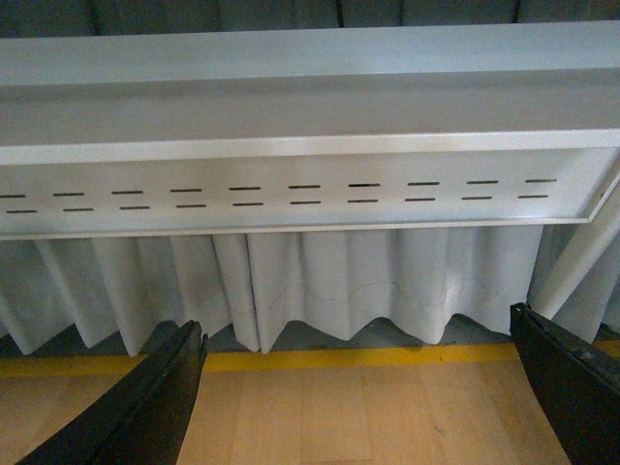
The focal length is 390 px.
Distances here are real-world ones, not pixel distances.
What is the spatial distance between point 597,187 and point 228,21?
1.823 ft

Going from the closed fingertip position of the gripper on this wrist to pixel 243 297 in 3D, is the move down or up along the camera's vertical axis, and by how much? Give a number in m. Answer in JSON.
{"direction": "down", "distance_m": 0.087}

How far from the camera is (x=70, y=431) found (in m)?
0.065

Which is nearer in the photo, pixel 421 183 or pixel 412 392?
pixel 421 183

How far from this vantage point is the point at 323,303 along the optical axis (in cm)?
72.0

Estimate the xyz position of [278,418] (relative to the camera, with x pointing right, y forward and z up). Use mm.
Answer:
(-59, 705, -332)

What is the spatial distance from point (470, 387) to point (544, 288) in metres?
0.235

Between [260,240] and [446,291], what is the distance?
1.132ft

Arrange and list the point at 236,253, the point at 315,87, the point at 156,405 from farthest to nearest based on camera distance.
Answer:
the point at 236,253 → the point at 315,87 → the point at 156,405

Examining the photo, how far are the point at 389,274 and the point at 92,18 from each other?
2.017ft

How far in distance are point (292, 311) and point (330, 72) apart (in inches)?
17.39

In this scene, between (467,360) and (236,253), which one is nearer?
(236,253)

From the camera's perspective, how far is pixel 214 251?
2.314 feet

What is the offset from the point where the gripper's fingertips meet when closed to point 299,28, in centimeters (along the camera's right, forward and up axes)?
(-2.2, 40.3, 29.6)

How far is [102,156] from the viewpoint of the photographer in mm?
420

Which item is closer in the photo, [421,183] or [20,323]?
[421,183]

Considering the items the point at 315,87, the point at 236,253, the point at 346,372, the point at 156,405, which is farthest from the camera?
the point at 346,372

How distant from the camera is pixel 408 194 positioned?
1.856 feet

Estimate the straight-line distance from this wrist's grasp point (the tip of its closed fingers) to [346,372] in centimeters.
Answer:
73.1

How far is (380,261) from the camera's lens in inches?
30.04

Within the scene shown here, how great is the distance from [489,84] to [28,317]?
0.891 meters

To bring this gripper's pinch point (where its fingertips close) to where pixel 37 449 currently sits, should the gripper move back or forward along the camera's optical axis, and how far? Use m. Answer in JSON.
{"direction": "back", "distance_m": 0.039}

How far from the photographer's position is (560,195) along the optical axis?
21.73 inches

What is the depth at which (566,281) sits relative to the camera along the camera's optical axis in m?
0.673

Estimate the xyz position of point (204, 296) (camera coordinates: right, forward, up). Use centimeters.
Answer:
(-20.5, 74.7, -11.6)

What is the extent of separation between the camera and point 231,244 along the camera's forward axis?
0.658 metres

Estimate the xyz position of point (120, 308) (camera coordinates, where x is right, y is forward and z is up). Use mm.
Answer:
(-352, 710, -132)
